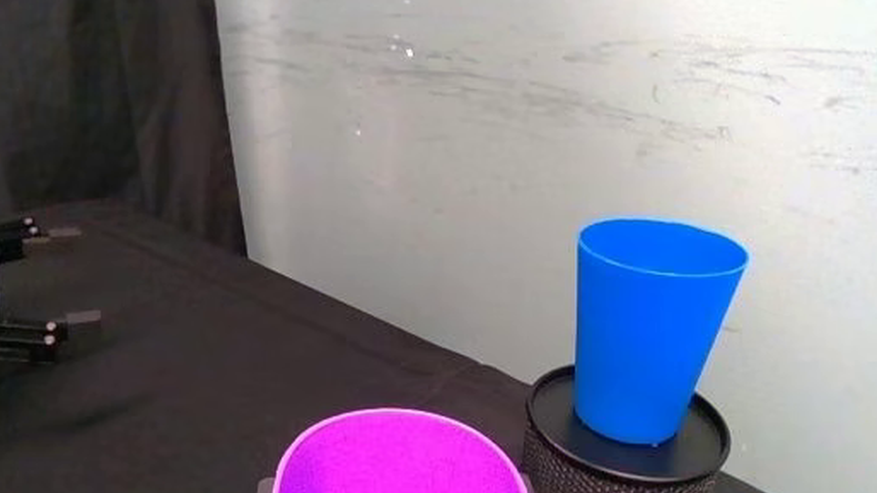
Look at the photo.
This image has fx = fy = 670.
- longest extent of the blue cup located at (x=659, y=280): 9 centimeters.
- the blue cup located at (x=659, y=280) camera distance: 24 centimeters.
